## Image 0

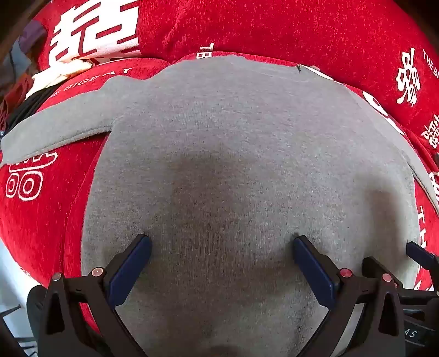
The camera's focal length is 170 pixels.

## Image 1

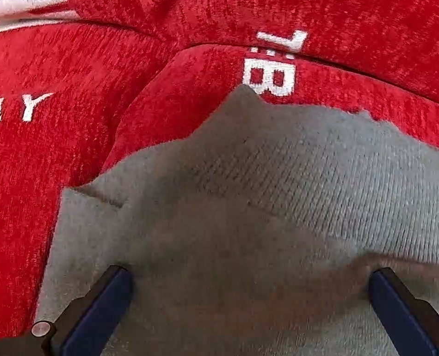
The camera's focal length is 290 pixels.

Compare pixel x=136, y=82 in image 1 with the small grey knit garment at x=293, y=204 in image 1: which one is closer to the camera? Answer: the small grey knit garment at x=293, y=204 in image 1
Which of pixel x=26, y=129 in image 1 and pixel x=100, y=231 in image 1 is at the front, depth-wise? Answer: pixel x=100, y=231 in image 1
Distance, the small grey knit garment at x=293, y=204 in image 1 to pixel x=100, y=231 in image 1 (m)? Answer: 0.090 meters
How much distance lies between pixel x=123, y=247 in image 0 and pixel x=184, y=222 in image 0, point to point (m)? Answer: 0.052 meters
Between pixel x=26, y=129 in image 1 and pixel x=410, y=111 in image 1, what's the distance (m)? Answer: 0.264 meters
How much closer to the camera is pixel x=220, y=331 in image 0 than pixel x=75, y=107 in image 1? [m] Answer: 0.097 meters
